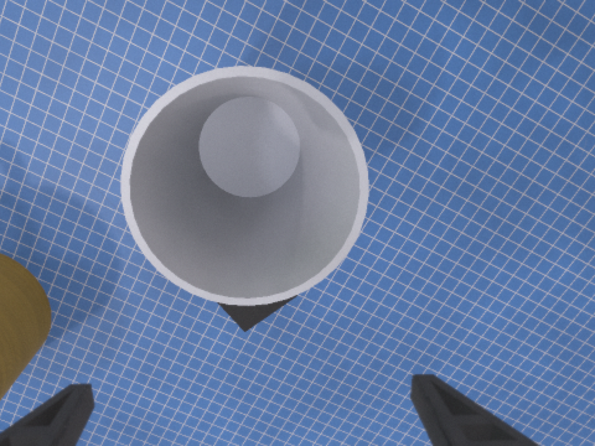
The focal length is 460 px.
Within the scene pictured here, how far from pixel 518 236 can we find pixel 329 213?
142 mm

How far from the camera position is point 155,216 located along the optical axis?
17.0cm

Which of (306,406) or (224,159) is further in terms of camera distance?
(306,406)

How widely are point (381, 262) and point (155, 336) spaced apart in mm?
142

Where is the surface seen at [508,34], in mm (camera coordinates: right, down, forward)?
(102, -92, 233)

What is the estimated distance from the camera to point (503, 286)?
0.921ft

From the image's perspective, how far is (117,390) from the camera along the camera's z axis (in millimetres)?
285

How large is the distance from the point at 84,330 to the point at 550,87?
11.40 inches

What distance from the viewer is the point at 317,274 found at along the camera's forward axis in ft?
0.544

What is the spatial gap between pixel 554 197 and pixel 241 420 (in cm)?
23.1

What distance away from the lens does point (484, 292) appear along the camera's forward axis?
0.281 meters

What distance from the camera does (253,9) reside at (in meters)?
0.219

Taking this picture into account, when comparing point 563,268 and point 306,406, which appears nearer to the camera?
point 563,268

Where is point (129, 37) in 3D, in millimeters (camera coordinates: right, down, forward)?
(-82, -90, 218)

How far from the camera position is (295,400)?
0.298m

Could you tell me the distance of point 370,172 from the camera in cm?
25.1
